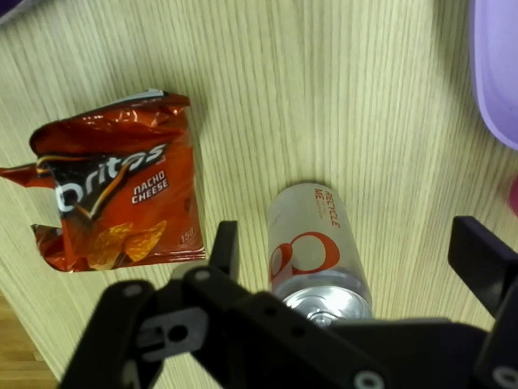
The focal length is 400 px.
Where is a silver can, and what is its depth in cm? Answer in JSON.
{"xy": [316, 269], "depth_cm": 20.8}
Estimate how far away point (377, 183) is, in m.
0.288
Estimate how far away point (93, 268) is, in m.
0.230
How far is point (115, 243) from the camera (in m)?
0.231
